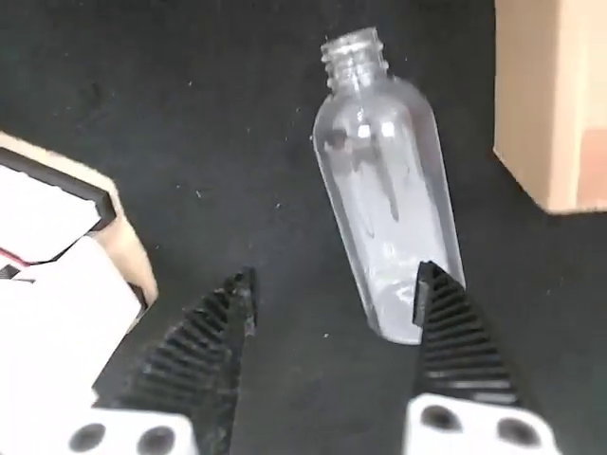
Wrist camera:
| distance camera to the surface at (x=320, y=102) | 166 mm |
| camera-nearest of the surface at (x=71, y=146) and the surface at (x=504, y=103) | the surface at (x=504, y=103) |
| camera depth of the surface at (x=229, y=35) | 156 mm |
